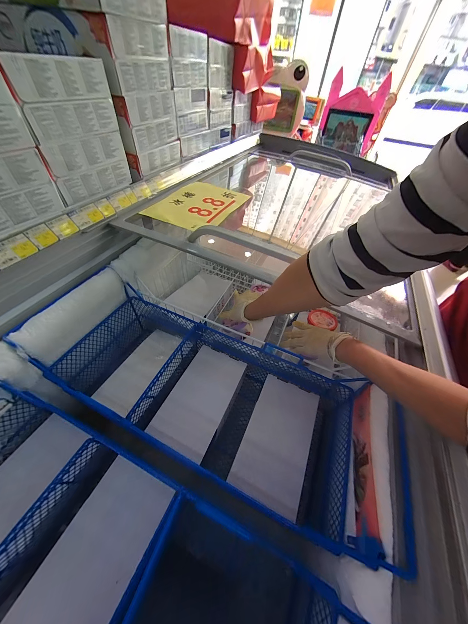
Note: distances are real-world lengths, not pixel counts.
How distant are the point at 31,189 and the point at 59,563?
0.65m

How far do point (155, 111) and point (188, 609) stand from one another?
110.3 centimetres

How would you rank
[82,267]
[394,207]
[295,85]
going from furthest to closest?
1. [295,85]
2. [82,267]
3. [394,207]

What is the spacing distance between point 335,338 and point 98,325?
55.7 cm

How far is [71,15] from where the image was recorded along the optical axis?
42.4 centimetres

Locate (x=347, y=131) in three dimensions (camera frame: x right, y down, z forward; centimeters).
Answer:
(111.8, -177.3, 208.7)

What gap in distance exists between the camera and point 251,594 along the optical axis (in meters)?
0.38

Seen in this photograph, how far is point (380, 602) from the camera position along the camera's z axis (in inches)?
8.89

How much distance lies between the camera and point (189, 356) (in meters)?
0.57

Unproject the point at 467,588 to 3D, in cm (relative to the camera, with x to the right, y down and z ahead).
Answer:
(22.5, 26.7, 20.5)

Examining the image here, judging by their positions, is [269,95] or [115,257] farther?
[269,95]

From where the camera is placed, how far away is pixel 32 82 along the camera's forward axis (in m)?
0.37

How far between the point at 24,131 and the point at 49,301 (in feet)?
1.00

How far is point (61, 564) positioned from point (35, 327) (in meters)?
0.39

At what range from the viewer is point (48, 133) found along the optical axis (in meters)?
0.41

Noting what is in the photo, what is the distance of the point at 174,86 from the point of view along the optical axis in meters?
0.63

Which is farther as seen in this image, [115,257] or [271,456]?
[115,257]

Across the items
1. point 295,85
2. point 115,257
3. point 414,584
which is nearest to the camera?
point 414,584

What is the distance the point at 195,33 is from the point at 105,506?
1.22 m

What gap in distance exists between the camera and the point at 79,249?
1.541 feet

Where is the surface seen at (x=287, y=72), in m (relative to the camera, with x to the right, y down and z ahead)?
(0.435, -1.962, 1.745)

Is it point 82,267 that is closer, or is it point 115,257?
point 82,267

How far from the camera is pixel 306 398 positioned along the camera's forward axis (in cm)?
52.7
